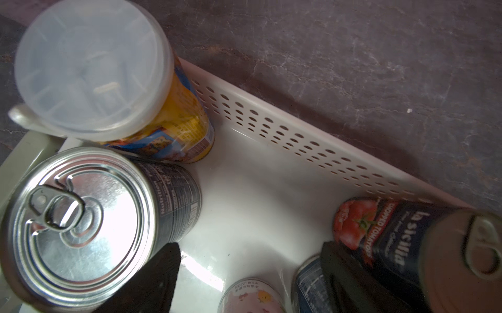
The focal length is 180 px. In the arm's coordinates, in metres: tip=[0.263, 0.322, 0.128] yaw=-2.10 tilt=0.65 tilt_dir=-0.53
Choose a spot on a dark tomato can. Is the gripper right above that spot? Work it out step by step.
Dark tomato can: pixel (407, 244)
Where the gripper would land: (248, 219)
Error right in the image ≈ 0.102 m
Error up in the image ≈ 0.000 m
Image right, in the arm's axes = (cos(yaw), sin(yaw)) = (cos(-2.10), sin(-2.10)) = (-0.505, -0.863)
Image up, in the arm's axes = (-sin(yaw), cos(yaw)) = (0.863, -0.505)
Move = error right × image right + error up × image up = 0.102 × (-0.505, -0.863) + 0.000 × (0.863, -0.505) = (-0.052, -0.088) m
Goal = tip + move = (0.263, 0.322) + (-0.052, -0.088) = (0.211, 0.234) m
Distance to move = √((-0.052)² + (-0.088)²) = 0.102 m
Lined up (within 0.02 m)? 0.102 ≥ 0.02, so no
